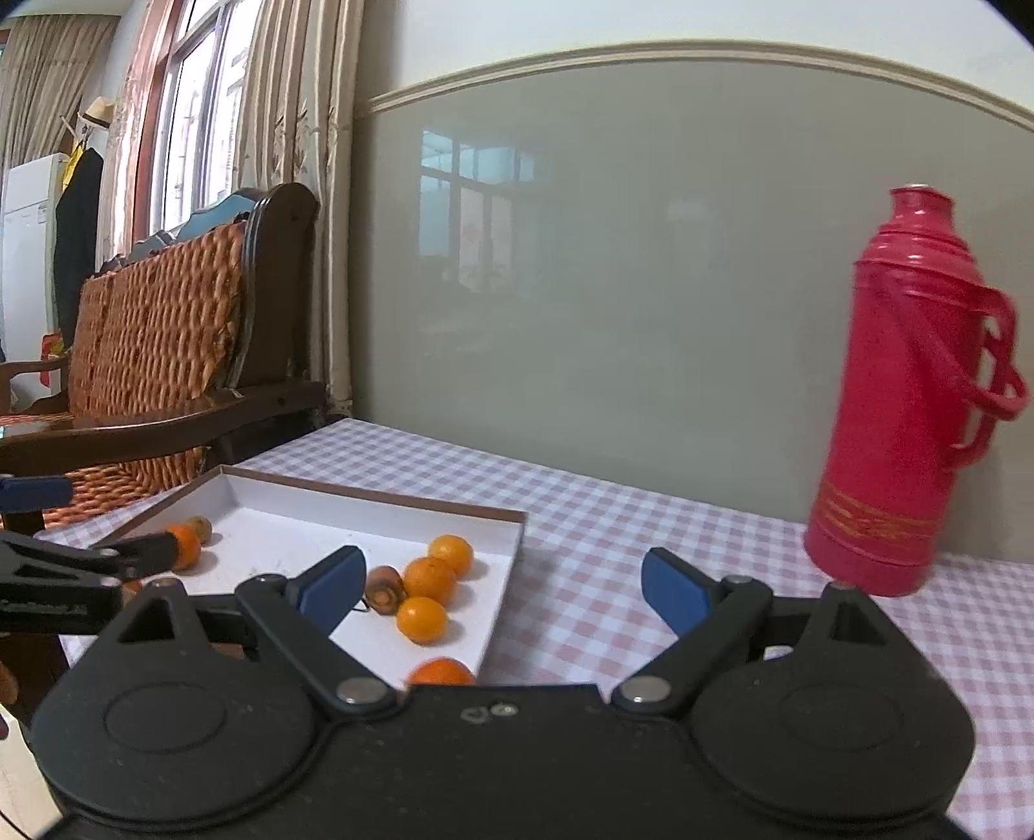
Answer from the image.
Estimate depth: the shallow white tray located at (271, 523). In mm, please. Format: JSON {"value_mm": 425}
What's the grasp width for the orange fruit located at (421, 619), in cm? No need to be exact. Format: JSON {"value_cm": 3}
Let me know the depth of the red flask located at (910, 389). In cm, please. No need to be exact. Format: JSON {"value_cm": 29}
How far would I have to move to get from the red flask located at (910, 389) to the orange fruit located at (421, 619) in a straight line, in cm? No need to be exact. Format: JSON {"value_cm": 41}
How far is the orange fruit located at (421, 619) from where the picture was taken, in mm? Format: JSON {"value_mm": 294}
